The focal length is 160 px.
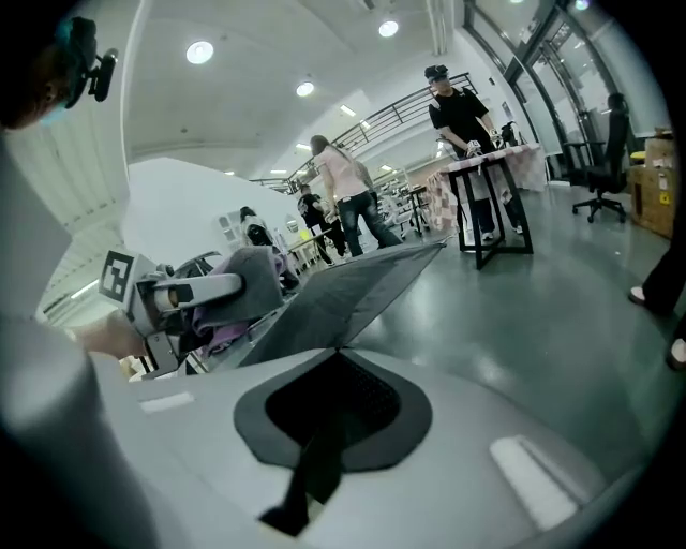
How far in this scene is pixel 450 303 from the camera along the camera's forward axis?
87.9cm

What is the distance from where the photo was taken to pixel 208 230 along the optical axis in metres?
2.573

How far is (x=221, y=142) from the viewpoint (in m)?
4.506

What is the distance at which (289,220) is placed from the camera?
14.367 feet

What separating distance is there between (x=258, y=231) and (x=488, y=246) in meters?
2.819

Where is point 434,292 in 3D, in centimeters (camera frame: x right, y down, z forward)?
(67.7, 18.3, 107.3)

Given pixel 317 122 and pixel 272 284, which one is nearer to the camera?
pixel 272 284

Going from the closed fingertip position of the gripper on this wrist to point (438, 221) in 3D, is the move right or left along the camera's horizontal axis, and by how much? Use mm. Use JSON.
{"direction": "right", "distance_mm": 715}

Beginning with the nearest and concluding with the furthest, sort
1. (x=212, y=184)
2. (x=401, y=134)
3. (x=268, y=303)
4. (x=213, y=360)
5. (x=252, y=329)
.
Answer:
(x=268, y=303), (x=213, y=360), (x=252, y=329), (x=212, y=184), (x=401, y=134)

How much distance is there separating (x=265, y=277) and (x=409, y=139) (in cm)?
574.3

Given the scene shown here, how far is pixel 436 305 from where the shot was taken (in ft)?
3.078

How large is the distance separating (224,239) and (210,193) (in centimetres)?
109.3

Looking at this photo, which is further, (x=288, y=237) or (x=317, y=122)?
(x=317, y=122)

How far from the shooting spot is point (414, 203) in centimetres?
229.8

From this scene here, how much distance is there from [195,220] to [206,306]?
352.9cm

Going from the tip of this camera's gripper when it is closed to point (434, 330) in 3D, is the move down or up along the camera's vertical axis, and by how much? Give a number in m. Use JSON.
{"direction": "down", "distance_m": 0.291}

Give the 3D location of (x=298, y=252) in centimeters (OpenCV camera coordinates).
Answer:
(-108.0, -36.8, 401.7)

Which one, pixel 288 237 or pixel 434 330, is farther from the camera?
pixel 288 237

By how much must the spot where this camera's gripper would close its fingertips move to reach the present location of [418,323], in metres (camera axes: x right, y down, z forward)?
(0.465, 0.281, 0.772)

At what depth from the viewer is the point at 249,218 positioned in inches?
89.25

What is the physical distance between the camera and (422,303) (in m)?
1.024

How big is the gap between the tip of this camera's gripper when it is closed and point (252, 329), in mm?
2060

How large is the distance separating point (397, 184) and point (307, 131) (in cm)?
473.6

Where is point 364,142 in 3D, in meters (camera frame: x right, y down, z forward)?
(0.811, -4.260, 4.698)

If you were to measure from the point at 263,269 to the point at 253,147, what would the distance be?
335.02 inches

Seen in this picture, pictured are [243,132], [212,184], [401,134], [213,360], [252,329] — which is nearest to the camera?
[213,360]

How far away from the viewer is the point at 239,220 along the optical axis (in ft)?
9.965
